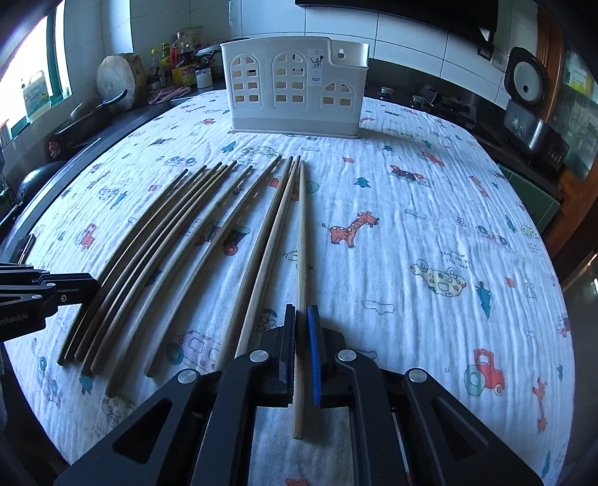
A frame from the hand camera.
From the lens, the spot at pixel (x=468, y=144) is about 34.7 cm away.
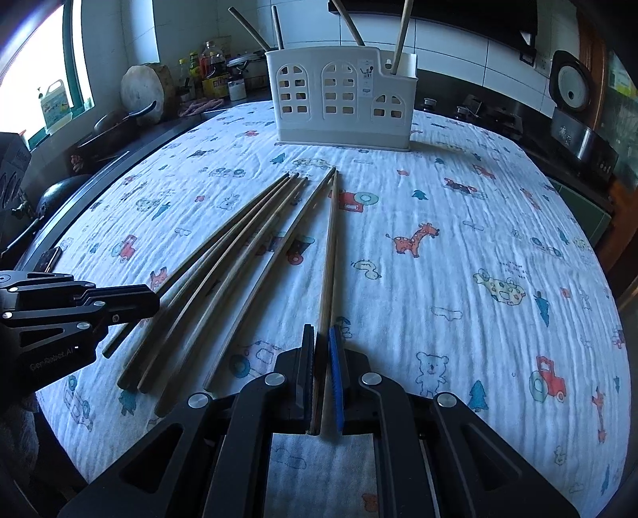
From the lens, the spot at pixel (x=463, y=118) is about 54.8 cm away.
